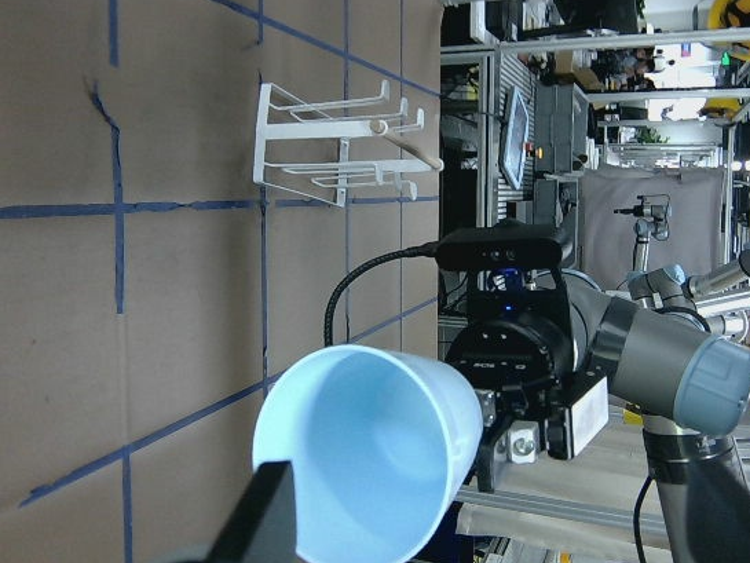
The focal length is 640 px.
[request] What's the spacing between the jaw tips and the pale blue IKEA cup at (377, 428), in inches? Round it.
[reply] 5 inches.
